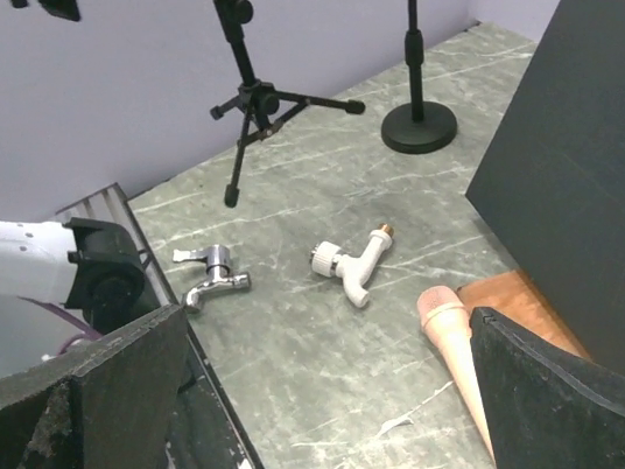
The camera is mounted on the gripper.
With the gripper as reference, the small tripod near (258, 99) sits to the left.
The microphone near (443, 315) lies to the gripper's right.
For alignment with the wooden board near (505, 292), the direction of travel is right.
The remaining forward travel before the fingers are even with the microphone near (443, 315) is 18.3 centimetres.
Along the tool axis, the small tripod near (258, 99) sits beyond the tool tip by 36.9 centimetres.
